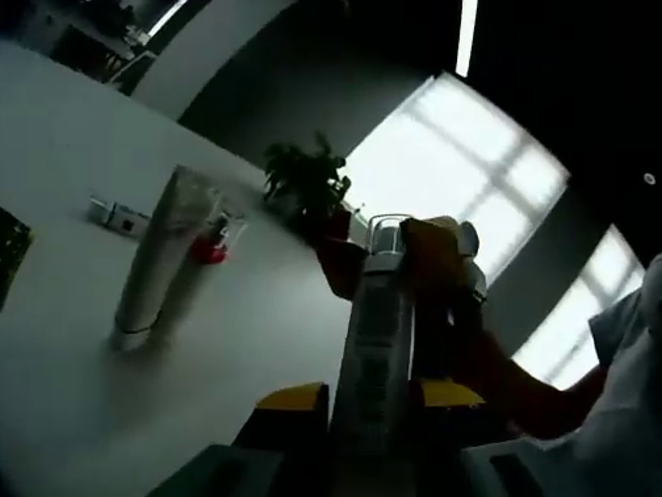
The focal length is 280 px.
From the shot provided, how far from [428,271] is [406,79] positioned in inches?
118.36

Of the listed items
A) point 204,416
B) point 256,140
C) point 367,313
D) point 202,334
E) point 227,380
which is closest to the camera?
point 367,313

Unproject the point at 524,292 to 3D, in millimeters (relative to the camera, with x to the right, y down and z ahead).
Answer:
(1709, 393, 2015)

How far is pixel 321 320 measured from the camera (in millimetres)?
599

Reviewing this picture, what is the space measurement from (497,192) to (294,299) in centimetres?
232.4

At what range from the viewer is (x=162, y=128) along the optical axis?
81.1 centimetres

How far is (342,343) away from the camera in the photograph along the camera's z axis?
0.567 m

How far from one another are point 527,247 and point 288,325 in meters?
2.402

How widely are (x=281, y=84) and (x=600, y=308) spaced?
4217 mm

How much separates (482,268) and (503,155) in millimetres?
1117

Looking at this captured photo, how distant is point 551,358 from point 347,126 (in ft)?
9.986

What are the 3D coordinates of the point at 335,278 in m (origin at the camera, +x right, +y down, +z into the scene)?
(0.003, 0.020, 0.189)

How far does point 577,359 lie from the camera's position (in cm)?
174.9

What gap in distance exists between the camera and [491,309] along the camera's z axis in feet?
6.908

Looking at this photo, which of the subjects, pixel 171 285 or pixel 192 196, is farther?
pixel 171 285

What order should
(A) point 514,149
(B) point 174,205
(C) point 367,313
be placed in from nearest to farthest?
(C) point 367,313 → (B) point 174,205 → (A) point 514,149

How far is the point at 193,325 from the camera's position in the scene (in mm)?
310

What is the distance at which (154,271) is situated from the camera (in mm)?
180

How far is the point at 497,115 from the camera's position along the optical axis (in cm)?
218.4

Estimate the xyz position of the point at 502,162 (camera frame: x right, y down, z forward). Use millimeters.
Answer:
(1587, -832, 2168)

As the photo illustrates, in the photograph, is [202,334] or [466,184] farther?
[466,184]

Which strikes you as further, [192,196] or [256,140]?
[256,140]

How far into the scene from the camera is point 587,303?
1.769m
